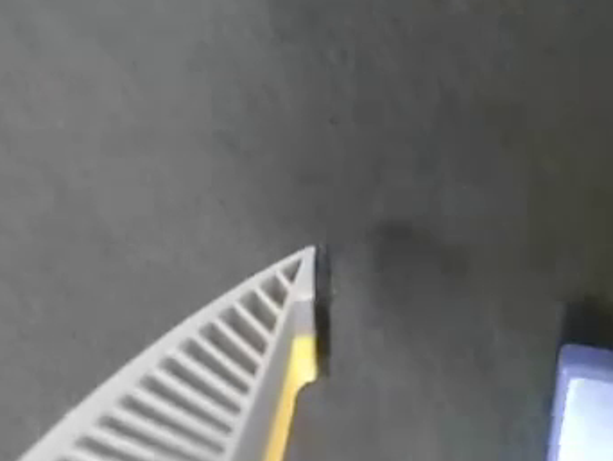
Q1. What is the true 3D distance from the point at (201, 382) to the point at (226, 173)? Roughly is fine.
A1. ~5 centimeters

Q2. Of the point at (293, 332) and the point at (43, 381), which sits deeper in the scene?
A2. The point at (43, 381) is further away.

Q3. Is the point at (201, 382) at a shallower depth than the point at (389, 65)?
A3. Yep.

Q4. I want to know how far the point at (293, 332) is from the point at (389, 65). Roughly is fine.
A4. About 4 centimeters apart.

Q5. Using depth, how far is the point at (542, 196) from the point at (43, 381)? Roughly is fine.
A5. Roughly 10 centimeters.

